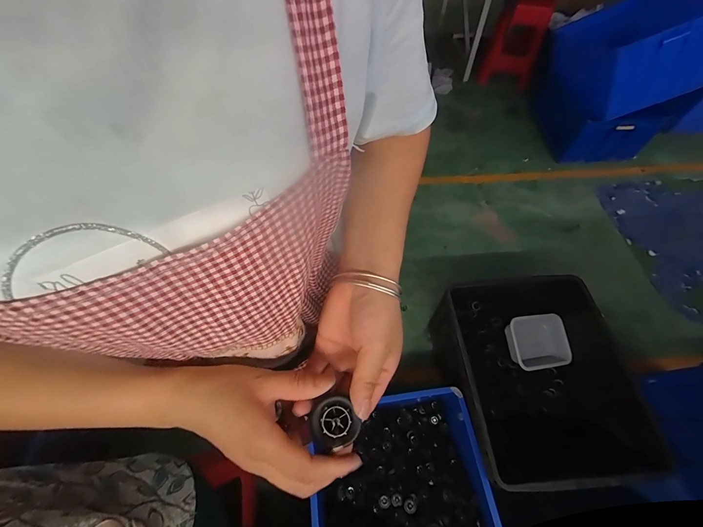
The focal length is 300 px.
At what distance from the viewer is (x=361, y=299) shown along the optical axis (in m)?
0.240

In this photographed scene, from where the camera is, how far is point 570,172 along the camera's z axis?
5.587ft

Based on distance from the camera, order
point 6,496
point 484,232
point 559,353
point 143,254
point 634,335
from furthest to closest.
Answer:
point 484,232, point 634,335, point 559,353, point 6,496, point 143,254

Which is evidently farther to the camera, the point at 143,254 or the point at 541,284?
the point at 541,284

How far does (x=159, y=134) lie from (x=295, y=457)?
206mm

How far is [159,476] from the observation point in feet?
1.906

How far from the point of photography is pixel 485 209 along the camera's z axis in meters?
1.657

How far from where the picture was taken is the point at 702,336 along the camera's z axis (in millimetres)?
1175

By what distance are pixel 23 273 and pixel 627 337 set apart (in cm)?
167.6

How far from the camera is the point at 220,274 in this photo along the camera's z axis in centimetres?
15.9

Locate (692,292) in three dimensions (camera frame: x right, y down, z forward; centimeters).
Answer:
(148.2, 12.4, 130.7)

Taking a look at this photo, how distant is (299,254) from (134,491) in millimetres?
624

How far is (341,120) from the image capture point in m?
0.157

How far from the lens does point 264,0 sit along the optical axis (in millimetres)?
124

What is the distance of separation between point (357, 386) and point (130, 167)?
19.6cm

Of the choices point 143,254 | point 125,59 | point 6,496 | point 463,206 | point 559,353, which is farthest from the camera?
point 463,206

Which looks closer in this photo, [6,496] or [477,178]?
[6,496]

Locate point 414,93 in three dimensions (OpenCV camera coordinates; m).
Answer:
(0.053, -0.144, 0.254)

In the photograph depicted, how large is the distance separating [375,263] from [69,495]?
0.540m

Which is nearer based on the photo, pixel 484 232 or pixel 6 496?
pixel 6 496

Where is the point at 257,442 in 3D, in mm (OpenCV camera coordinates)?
(-63, 121, 203)

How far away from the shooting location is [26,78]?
0.104m

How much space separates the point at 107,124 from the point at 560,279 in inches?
49.68
